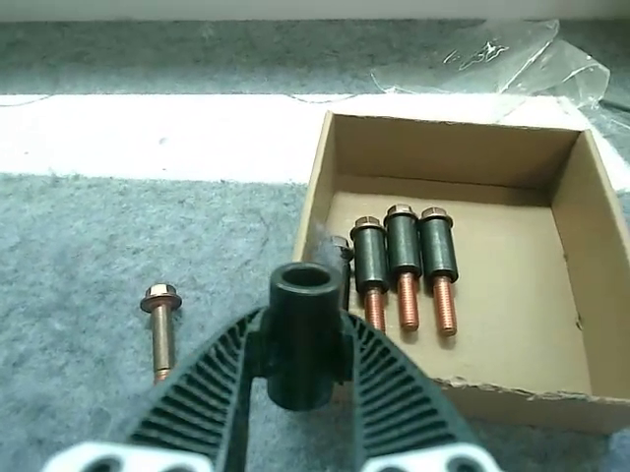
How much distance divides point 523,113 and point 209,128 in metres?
0.239

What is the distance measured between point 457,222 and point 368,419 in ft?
0.688

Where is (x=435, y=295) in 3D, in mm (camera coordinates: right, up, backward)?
(58, -31, -236)

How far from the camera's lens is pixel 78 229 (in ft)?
0.904

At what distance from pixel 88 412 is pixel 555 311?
24.0 centimetres

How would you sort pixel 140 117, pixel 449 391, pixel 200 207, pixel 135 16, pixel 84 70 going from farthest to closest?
pixel 135 16
pixel 84 70
pixel 140 117
pixel 200 207
pixel 449 391

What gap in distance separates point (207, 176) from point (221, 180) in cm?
1.1

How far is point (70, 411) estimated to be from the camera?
0.209 meters

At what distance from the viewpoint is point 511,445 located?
0.652ft

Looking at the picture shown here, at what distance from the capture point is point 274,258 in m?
0.261

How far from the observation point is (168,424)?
0.078m

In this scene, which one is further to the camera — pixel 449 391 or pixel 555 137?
pixel 555 137

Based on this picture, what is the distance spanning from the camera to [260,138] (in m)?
0.327

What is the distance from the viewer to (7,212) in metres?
0.284

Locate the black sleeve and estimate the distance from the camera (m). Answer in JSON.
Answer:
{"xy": [306, 335], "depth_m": 0.104}

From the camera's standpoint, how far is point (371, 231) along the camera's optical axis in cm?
24.8

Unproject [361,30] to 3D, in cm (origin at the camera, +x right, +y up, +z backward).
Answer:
(3.3, 19.3, -41.6)

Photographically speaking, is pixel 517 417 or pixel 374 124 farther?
pixel 374 124
